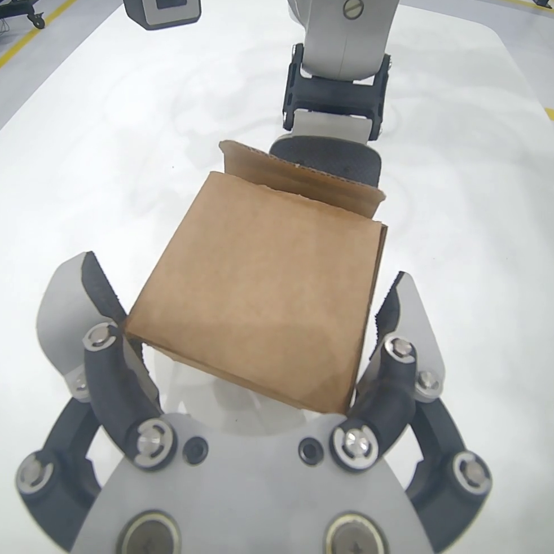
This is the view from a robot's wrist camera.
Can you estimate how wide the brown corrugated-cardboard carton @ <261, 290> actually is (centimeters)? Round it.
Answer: The brown corrugated-cardboard carton @ <261, 290> is roughly 8 centimeters across.
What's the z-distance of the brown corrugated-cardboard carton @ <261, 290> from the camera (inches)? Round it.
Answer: The brown corrugated-cardboard carton @ <261, 290> lies at roughly 4 inches from the camera.
